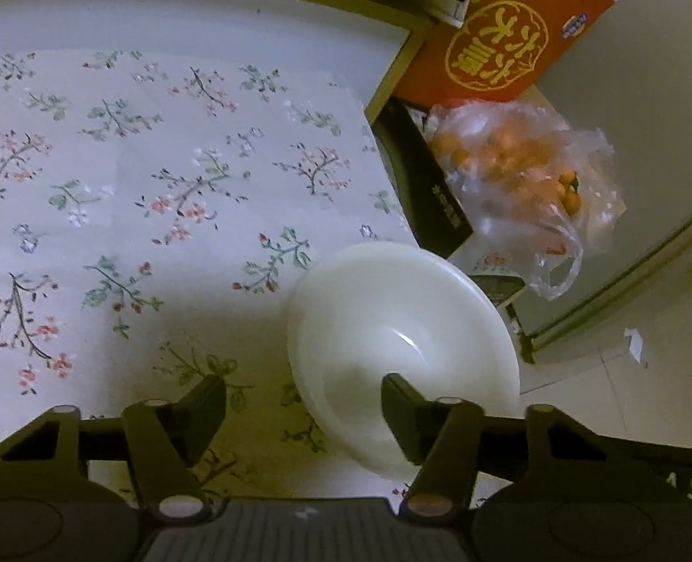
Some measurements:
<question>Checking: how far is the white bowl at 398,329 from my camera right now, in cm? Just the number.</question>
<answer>22</answer>
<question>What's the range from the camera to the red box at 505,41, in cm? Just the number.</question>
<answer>49</answer>
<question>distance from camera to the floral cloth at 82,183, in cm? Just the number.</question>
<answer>20</answer>
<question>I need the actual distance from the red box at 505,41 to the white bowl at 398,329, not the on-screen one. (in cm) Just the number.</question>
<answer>49</answer>
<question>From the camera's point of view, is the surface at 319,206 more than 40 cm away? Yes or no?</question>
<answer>no</answer>
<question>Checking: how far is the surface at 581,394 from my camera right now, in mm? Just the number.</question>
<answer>790</answer>
